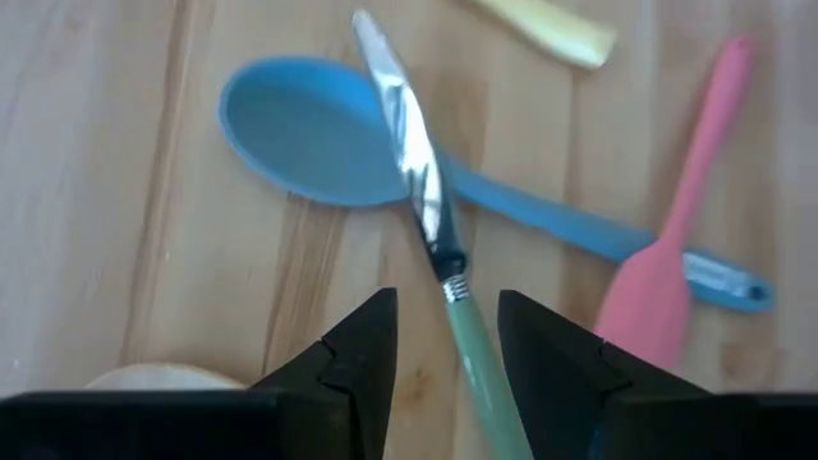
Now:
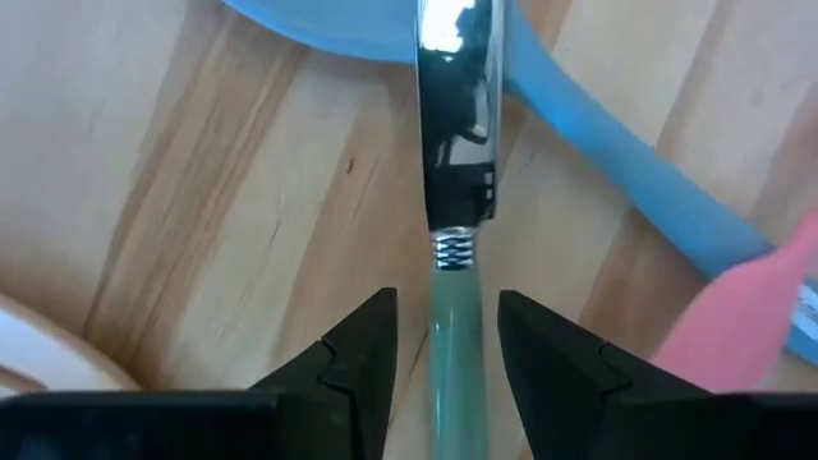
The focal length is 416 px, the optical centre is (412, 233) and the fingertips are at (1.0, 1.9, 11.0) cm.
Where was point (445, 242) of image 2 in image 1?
[449, 286]
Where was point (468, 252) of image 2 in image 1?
[464, 288]
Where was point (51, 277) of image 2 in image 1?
[237, 356]
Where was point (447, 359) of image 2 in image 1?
[479, 376]
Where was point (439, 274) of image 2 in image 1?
[451, 308]
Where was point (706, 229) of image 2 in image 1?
[610, 240]
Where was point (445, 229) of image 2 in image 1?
[447, 279]
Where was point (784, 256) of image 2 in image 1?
[665, 239]
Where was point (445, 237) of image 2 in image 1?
[448, 283]
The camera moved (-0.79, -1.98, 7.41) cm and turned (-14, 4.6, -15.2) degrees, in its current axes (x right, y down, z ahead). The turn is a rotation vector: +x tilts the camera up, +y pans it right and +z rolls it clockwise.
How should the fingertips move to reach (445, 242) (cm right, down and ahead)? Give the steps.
Match in image 1: (449, 286)
Lens distortion: small
With the camera's turn undone = (449, 286) rotated by (14, -4.6, 15.2) degrees = (414, 188)
Shift in y = 188 - 242 = -54 px
Pixels from centre = 188 - 233 = -45 px
Depth = (focal length · move down - pixels from centre · move ahead) / shift = (416 · (-1.98) - (-45) · 7.41) / (-54) = (-823.68 - (-333.45)) / (-54) = -490.23 / (-54) = 9.1 cm
Right of the camera = (x - centre x) · depth / focal length = (445 - 412) · 9.1 / 416 = 0.7 cm
Down from the camera = (y - centre y) · depth / focal length = (242 - 233) · 9.1 / 416 = 0.2 cm
From the fingertips = (right, down, depth) - fingertips = (0.7, 0.2, 9.1) - (1.0, 1.9, 11.0) = (-0.3, -1.7, -1.9) cm
Between the fingers? no
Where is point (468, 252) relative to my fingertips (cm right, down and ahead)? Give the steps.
Match in image 1: (464, 288)
Lens distortion: small
With the camera's turn undone = (464, 288) rotated by (14, -4.6, 15.2) degrees = (428, 194)
Shift in y = 194 - 252 = -58 px
Pixels from centre = 194 - 233 = -39 px
Depth = (focal length · move down - pixels from centre · move ahead) / shift = (416 · (-1.98) - (-39) · 7.41) / (-58) = (-823.68 - (-288.99)) / (-58) = -534.69 / (-58) = 9.2 cm
Right of the camera = (x - centre x) · depth / focal length = (468 - 412) · 9.2 / 416 = 1.2 cm
Down from the camera = (y - centre y) · depth / focal length = (252 - 233) · 9.2 / 416 = 0.4 cm
From the fingertips = (right, down, depth) - fingertips = (1.2, 0.4, 9.2) - (1.0, 1.9, 11.0) = (0.2, -1.5, -1.8) cm
Between the fingers? no
